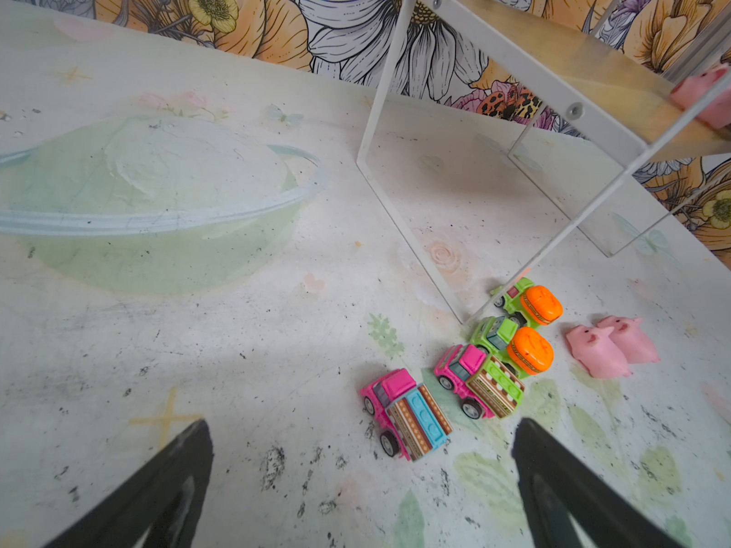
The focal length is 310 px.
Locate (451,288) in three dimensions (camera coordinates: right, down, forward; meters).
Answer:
(0.078, 0.012, 0.280)

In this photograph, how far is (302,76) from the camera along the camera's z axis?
1.392 feet

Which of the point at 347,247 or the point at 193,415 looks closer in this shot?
the point at 193,415

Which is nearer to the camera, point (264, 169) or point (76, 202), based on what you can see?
point (76, 202)

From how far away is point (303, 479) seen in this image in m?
0.165

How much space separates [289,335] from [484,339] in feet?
0.477

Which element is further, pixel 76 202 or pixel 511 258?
pixel 511 258

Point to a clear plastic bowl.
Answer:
[127,220]

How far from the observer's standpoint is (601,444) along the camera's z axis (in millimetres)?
237

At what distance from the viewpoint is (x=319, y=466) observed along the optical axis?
0.171 metres

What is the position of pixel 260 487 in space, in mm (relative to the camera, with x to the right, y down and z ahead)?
(-53, 100, 158)

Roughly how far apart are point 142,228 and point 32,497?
0.147 metres

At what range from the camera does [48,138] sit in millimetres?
234

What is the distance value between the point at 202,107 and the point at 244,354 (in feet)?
0.858

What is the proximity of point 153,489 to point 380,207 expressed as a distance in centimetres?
27.4

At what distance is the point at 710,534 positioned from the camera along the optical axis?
0.736 ft

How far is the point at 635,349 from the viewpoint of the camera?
0.282 metres

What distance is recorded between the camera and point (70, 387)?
156 millimetres
